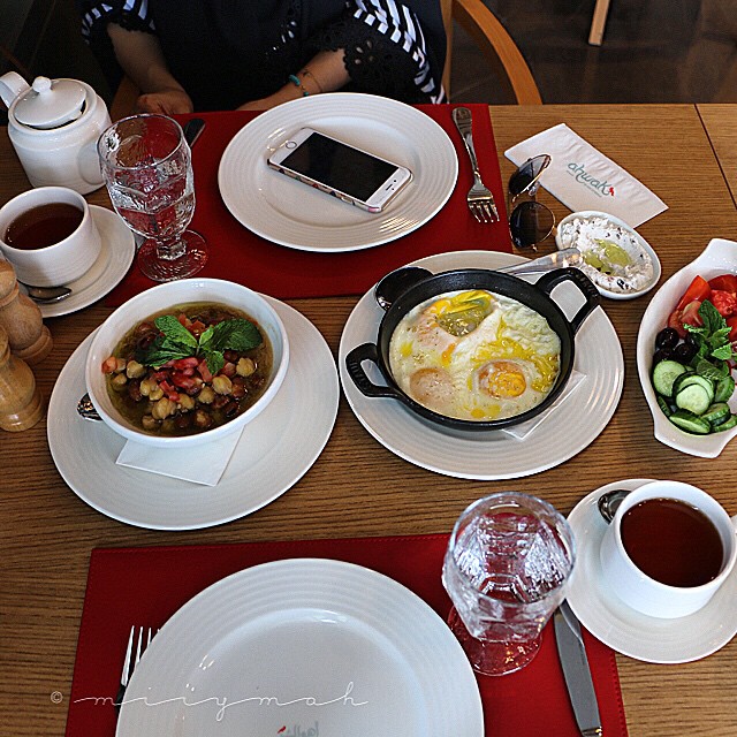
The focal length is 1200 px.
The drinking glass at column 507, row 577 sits 35.5 in from the camera.
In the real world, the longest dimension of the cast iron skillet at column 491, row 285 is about 8.6 in.
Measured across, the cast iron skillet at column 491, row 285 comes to 5.4 in.
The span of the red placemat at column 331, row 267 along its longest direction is 15.3 in.
